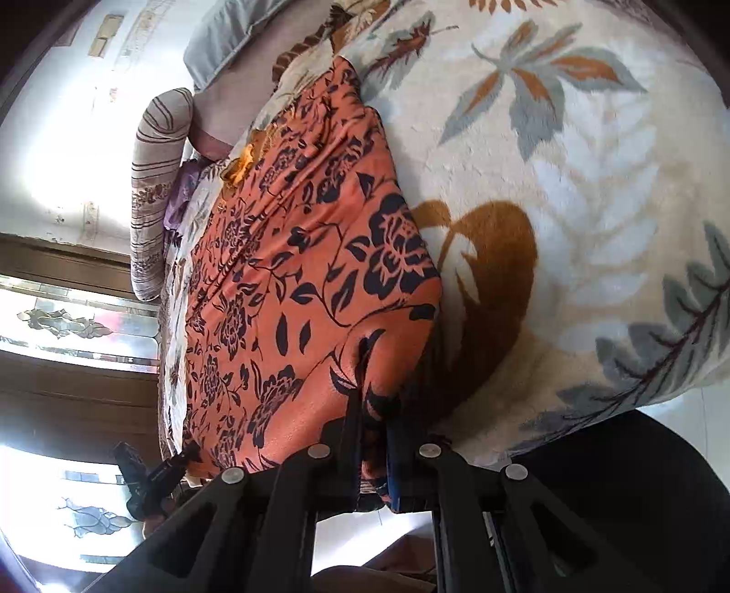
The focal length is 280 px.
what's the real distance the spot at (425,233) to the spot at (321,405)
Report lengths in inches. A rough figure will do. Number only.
5
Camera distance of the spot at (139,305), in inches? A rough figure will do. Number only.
41
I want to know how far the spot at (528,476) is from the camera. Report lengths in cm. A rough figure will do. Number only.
6
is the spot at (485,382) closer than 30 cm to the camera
Yep.
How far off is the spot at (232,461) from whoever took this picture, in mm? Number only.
232
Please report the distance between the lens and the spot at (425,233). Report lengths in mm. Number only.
157
